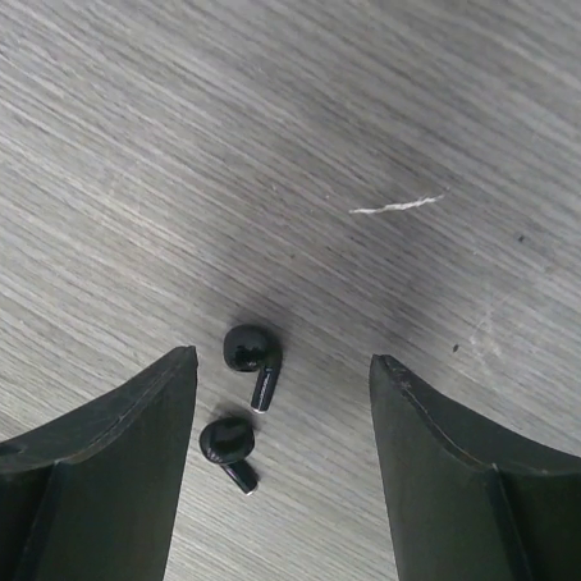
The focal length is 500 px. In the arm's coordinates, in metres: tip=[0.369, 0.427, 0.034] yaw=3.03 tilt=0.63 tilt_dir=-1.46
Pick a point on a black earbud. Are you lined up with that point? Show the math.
Black earbud: pixel (252, 348)
Spot straight below the gripper: (286, 353)
Gap right in the image: about -0.010 m
Gap up in the image: about 0.004 m
Image right, in the arm's axes = (cos(yaw), sin(yaw)) = (cos(3.03), sin(3.03)) = (-0.994, 0.111)
Image up, in the arm's axes = (-sin(yaw), cos(yaw)) = (-0.111, -0.994)
Move = gap right * image right + gap up * image up = -0.010 * (-0.994, 0.111) + 0.004 * (-0.111, -0.994) = (0.009, -0.005) m
Goal = tip + move = (0.369, 0.427) + (0.009, -0.005) = (0.378, 0.422) m
Length of the move = sqrt(0.009^2 + (-0.005)^2) = 0.010 m
Lined up (within 0.02 m)? 0.010 < 0.02, so yes
